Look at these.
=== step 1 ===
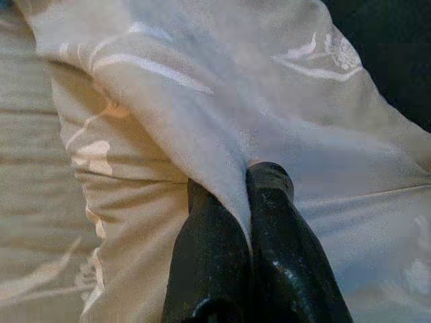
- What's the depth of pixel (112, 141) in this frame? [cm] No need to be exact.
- approx. 12 cm
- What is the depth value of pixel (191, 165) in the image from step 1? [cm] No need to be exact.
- approx. 7 cm
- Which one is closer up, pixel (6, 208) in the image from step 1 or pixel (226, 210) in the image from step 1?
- pixel (226, 210) in the image from step 1
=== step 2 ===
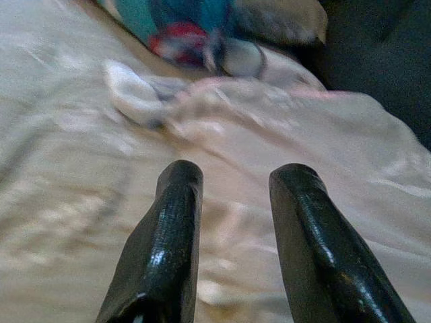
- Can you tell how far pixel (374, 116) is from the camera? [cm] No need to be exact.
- approx. 38 cm
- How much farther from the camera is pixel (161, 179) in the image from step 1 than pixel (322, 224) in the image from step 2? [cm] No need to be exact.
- 4 cm
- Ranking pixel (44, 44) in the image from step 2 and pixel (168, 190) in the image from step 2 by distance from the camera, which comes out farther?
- pixel (44, 44) in the image from step 2
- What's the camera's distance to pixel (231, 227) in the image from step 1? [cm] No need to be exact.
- approx. 6 cm
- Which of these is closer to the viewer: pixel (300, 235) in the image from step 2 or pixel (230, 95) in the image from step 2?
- pixel (300, 235) in the image from step 2
